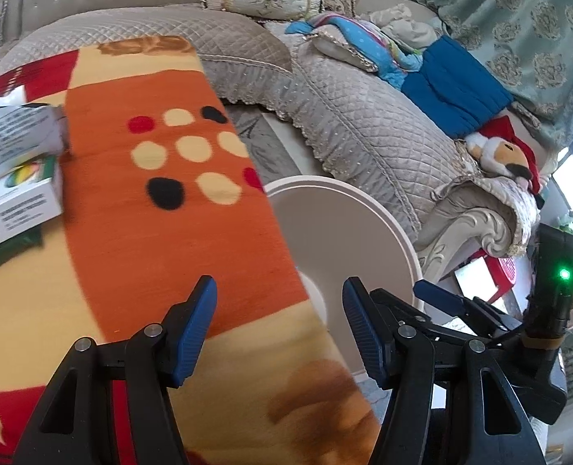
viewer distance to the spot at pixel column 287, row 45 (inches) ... 36.9
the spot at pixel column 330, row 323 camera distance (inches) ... 18.9
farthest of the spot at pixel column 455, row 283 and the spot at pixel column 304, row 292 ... spot at pixel column 455, row 283
